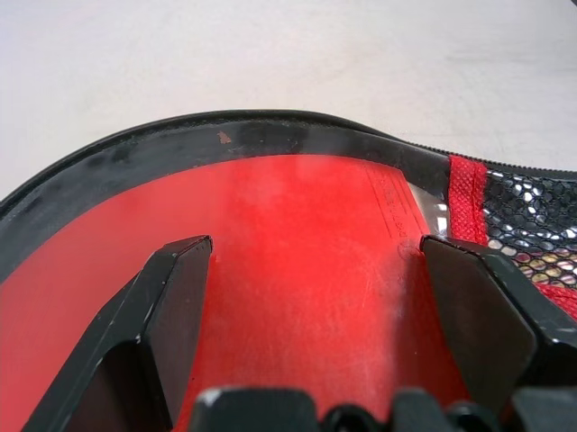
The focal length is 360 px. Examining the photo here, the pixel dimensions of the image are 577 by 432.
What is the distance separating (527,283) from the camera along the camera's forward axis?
0.07 m

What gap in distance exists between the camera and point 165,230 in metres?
0.12

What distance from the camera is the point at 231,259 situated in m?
0.11

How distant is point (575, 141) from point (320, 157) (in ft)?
0.42

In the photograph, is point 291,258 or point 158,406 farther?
point 291,258

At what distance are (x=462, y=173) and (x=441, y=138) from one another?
0.06 meters

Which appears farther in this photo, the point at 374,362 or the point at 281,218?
the point at 281,218

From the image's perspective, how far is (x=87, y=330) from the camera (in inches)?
2.40

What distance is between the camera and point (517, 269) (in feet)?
0.23

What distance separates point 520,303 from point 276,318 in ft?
0.19

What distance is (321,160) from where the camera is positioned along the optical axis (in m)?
0.13

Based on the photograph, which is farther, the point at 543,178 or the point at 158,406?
the point at 543,178

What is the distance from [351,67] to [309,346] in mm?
175

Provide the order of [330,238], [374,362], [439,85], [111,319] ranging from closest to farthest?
[111,319], [374,362], [330,238], [439,85]

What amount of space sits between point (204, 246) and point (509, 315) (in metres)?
0.08

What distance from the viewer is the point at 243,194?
127 millimetres

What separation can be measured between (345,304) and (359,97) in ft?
0.43

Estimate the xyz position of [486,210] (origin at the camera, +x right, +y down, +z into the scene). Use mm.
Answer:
(64, -3, 113)

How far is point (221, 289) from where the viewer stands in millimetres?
104

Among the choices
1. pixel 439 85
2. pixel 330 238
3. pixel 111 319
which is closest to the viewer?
pixel 111 319

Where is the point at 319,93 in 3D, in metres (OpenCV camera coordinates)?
(0.017, -0.070, 0.197)

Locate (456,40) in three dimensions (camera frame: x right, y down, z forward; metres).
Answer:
(0.110, -0.117, 0.229)

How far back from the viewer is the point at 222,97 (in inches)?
7.81
